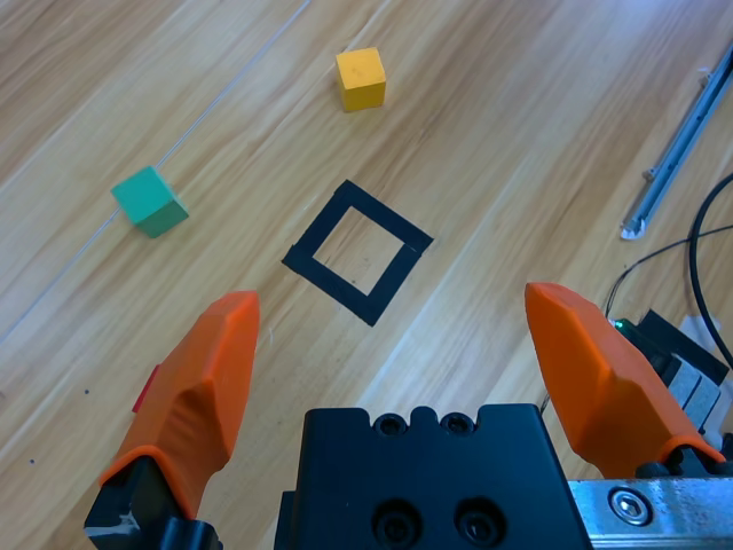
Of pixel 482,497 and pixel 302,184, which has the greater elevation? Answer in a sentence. Pixel 482,497 is higher.
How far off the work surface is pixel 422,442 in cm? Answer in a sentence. It's 32.6 centimetres up.
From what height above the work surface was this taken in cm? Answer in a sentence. The camera is at 40.5 centimetres.
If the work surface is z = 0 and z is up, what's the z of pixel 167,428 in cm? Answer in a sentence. Its height is 31.7 centimetres.
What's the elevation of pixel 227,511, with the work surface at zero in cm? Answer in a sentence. It's 0.0 centimetres up.
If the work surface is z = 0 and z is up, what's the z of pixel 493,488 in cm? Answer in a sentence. It's 33.4 centimetres up.
